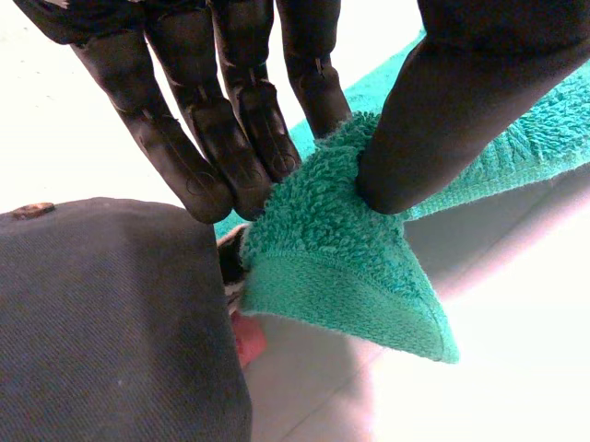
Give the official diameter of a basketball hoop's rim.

18 inches (about 46 cm)

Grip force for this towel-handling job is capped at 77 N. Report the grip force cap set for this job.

The grip force is capped at 77 N.

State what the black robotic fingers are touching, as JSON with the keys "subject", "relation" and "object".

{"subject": "black robotic fingers", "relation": "touching", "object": "green towel"}

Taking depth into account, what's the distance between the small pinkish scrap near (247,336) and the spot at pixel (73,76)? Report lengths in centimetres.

51.5 cm

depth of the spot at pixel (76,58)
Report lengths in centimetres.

51.4 cm

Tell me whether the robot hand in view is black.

Yes, the robot hand is black.

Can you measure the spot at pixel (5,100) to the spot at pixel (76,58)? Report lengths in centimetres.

10.9 cm

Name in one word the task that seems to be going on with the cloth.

Grasping

